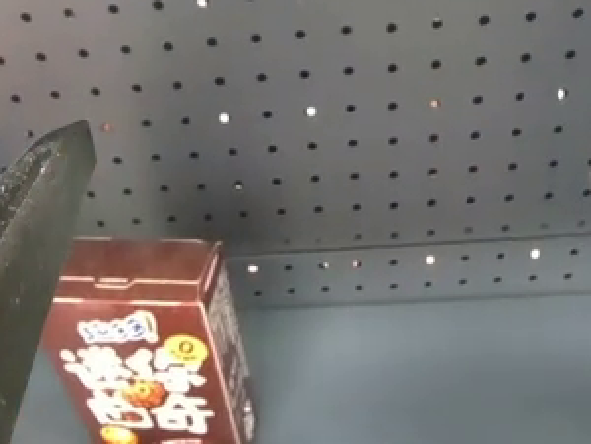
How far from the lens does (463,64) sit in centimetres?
36.6

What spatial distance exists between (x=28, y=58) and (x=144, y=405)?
20.5 centimetres

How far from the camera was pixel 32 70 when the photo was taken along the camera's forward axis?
1.194 ft

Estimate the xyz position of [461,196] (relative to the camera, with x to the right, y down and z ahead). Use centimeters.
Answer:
(11.0, -1.7, 42.7)

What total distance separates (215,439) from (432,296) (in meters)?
0.202

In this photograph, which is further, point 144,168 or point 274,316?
point 274,316

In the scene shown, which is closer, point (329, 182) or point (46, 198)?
point (46, 198)

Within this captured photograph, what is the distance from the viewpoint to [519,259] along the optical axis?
18.16 inches

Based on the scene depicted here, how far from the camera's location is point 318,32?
0.353 metres

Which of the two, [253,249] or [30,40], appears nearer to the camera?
[30,40]

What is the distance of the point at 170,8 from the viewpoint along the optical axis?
1.123 ft

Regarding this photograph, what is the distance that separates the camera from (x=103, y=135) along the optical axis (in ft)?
1.292

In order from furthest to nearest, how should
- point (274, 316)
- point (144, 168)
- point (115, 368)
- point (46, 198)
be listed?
point (274, 316) > point (144, 168) > point (115, 368) > point (46, 198)

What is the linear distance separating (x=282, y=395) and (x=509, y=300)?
0.183 m

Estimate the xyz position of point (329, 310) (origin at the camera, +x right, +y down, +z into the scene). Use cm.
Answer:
(2.5, 6.6, 48.7)

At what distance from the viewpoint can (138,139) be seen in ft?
1.301

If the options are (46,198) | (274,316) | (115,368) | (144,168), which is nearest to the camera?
(46,198)

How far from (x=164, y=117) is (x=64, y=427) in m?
0.214

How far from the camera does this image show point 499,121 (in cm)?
39.1

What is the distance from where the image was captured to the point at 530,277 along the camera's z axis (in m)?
0.474

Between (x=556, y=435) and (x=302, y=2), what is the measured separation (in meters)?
0.296

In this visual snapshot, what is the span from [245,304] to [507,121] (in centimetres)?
23.4

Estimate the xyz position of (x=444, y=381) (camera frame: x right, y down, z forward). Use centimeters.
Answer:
(9.8, 10.5, 43.2)
